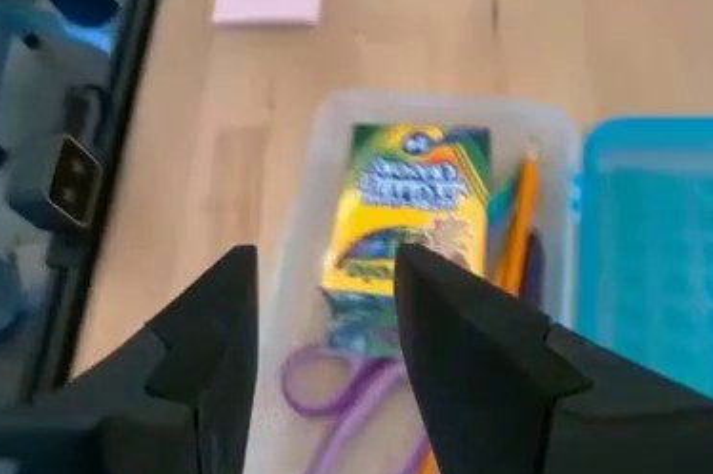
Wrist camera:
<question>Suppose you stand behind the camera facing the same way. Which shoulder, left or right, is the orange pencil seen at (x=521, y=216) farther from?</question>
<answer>left</answer>
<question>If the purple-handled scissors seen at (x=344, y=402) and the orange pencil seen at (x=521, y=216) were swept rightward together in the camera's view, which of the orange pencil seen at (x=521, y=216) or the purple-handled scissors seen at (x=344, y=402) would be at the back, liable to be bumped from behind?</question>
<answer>the purple-handled scissors</answer>
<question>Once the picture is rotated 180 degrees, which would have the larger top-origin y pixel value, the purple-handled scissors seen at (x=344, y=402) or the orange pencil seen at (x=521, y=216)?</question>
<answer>the orange pencil</answer>
